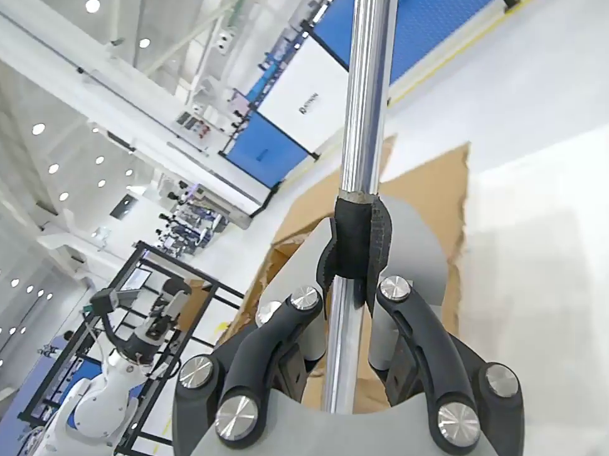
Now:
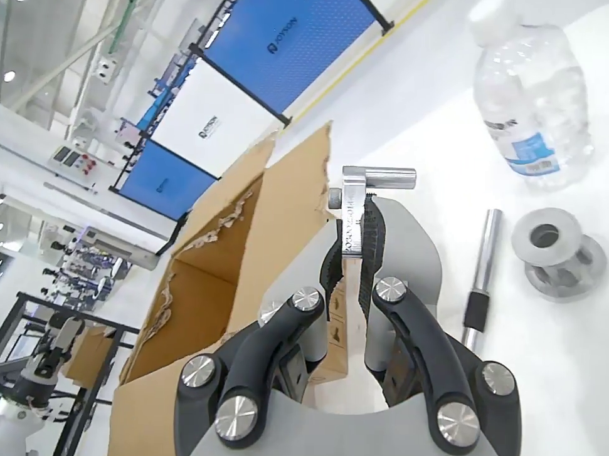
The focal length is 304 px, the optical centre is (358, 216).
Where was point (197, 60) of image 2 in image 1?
[307, 37]
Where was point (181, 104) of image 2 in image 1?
[288, 79]
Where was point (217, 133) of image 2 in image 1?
[316, 110]
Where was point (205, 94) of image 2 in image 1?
[310, 71]
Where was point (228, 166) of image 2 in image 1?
[322, 143]
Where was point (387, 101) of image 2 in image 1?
[495, 90]
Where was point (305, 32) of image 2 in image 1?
[413, 10]
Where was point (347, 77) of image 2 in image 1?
[451, 60]
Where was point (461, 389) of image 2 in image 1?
on the gripper
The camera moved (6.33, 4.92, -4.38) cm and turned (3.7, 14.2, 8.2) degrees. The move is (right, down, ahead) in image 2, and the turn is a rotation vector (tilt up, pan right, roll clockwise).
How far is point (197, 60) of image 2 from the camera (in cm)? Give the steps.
In image 1: (307, 37)
Lens distortion: small
Corrected for the turn = (307, 37) rotated by (-3.7, -14.2, -8.2) degrees = (202, 63)
Shift in x = 202 - 197 = 5 px, too small to triangulate
Depth ≈ 287.6 cm
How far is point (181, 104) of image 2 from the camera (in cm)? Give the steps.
In image 1: (288, 79)
Lens distortion: small
Corrected for the turn = (288, 79) rotated by (-3.7, -14.2, -8.2) degrees = (186, 107)
Shift in x = 186 - 181 = 5 px, too small to triangulate
Depth ≈ 325.9 cm
